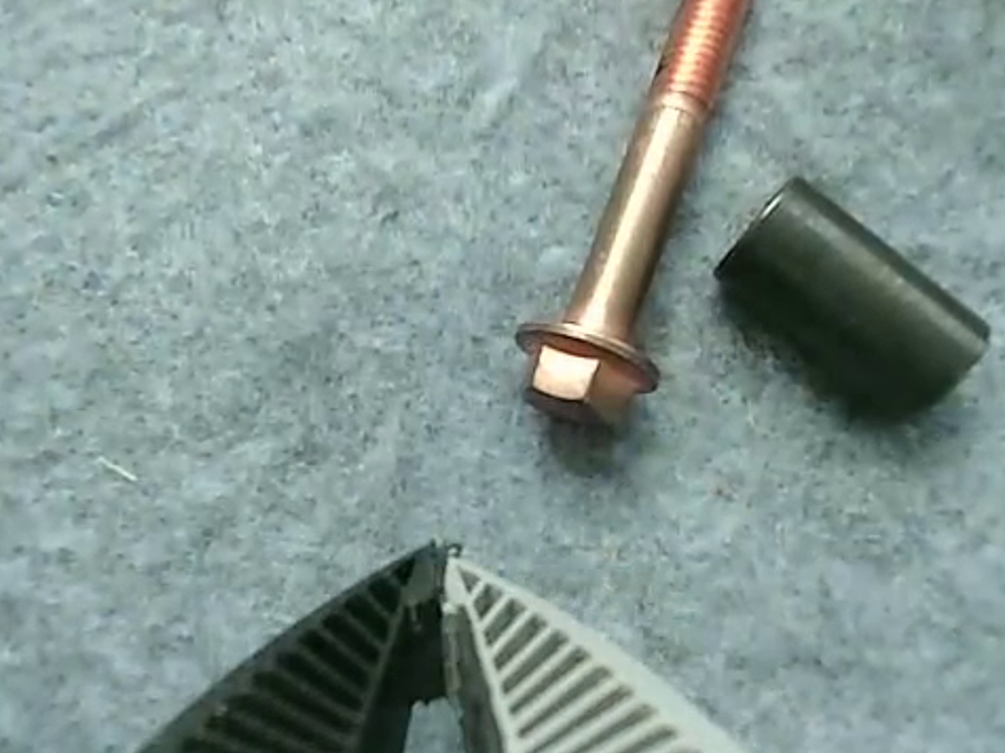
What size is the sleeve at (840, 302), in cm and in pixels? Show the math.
Actual size ≈ 3.4 cm
Edge pixels: (747, 229), (951, 390)
Size in the image = √((951 - 747)² + (390 - 229)²) = 260 px
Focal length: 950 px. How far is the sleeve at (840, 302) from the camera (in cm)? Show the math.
Depth = focal length × actual size / size in the image = 950 × 3.4 / 260 = 12.4 cm
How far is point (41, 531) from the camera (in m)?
0.140
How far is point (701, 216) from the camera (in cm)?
14.4
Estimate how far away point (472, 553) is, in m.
0.139
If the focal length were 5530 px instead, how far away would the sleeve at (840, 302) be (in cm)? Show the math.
Depth = focal length × actual size / size in the image = 5530 × 3.4 / 260 = 72.3 cm
